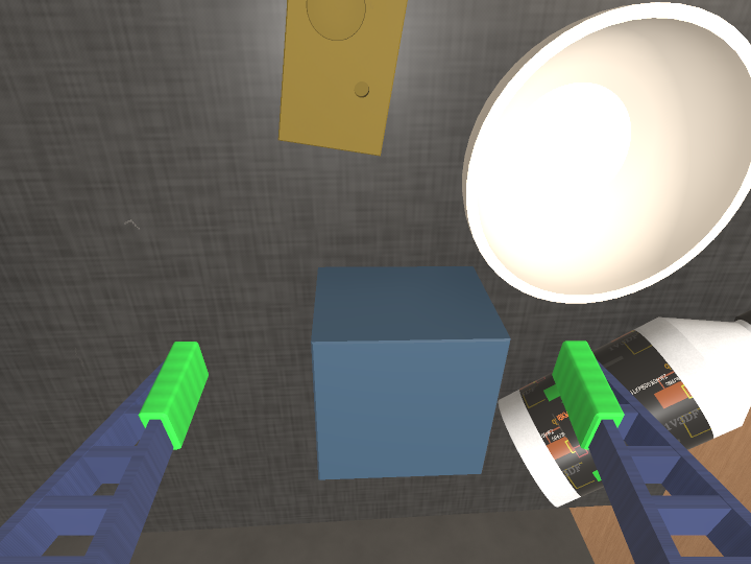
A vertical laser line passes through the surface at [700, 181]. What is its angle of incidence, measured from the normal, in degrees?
69
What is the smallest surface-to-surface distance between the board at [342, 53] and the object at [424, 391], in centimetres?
6.4
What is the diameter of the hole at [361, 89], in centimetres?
0.6
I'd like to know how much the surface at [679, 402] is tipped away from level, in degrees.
36
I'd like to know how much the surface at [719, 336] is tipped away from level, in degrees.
79
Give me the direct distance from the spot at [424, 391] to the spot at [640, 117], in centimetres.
16.0
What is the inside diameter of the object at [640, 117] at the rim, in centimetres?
11.0
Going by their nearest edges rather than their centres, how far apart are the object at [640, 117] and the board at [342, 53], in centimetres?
3.7
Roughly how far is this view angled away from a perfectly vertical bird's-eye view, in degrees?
30
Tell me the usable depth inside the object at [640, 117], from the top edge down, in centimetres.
4.3
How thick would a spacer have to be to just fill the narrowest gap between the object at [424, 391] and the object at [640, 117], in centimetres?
1.5
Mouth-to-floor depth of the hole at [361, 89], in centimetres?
0.5
